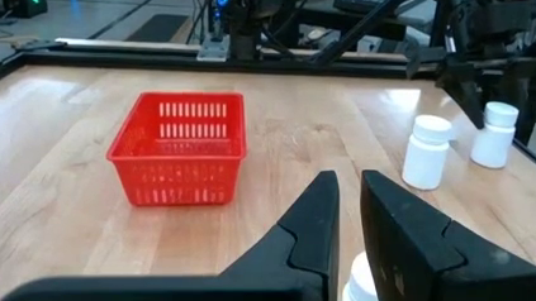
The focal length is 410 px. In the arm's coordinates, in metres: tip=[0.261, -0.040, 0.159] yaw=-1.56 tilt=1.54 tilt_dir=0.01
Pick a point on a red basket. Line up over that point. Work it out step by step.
Red basket: pixel (195, 159)
Where the gripper would land: below the picture
Error right in the picture ~ -0.094 m
Error up in the picture ~ 0.208 m
Picture right, in the arm's axes = (cos(yaw), sin(yaw)) = (cos(-1.56), sin(-1.56)) = (0.011, -1.000)
Picture up, in the arm's axes = (-sin(yaw), cos(yaw)) = (1.000, 0.011)
Move = error right * picture right + error up * picture up = -0.094 * (0.011, -1.000) + 0.208 * (1.000, 0.011) = (0.207, 0.096) m
Goal = tip + move = (0.261, -0.040) + (0.207, 0.096) = (0.468, 0.056) m
Distance to move = sqrt(0.207**2 + 0.096**2) = 0.228 m
Lined up before the move (within 0.02 m)? 0.228 >= 0.02, so no
